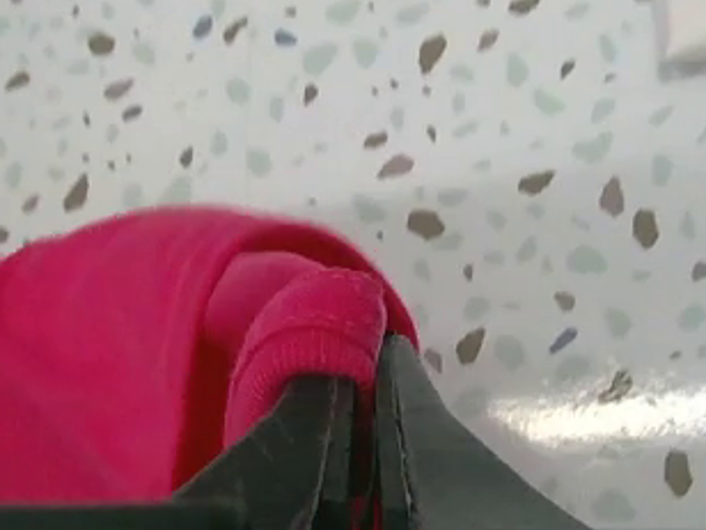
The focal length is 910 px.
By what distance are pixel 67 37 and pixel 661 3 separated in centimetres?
36.8

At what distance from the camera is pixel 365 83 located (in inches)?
20.25

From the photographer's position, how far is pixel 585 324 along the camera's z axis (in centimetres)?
44.2

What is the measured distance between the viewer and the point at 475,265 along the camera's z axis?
1.528 ft

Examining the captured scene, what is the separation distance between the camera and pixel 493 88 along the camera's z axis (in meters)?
0.491

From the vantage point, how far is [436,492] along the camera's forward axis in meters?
0.083

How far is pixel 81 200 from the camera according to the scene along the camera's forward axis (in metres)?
0.547

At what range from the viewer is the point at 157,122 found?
1.796 ft

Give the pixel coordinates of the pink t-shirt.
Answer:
(81, 349)

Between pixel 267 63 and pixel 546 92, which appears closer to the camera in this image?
pixel 546 92

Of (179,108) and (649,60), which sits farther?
(179,108)

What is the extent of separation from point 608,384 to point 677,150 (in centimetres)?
12.5

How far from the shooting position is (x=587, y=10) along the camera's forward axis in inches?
19.24

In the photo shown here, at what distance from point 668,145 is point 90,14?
37.1 centimetres

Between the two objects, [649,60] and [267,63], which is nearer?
[649,60]

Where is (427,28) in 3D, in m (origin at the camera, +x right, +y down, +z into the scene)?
(0.043, -0.135, 0.513)

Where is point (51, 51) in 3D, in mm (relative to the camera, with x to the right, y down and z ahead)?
(-196, -139, 587)

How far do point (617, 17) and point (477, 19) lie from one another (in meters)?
0.077
